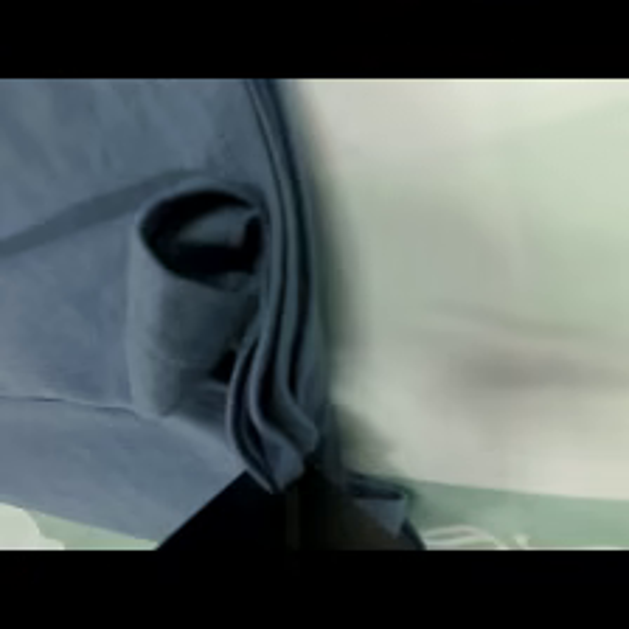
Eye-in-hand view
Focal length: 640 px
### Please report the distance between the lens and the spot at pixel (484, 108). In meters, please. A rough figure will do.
0.11 m.

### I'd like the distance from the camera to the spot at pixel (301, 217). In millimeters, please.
143 mm.

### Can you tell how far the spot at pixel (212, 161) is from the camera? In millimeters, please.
145 mm.

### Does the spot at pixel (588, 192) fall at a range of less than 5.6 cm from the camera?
No.

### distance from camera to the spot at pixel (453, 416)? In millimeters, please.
157 mm.

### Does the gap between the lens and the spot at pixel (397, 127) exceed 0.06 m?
Yes.

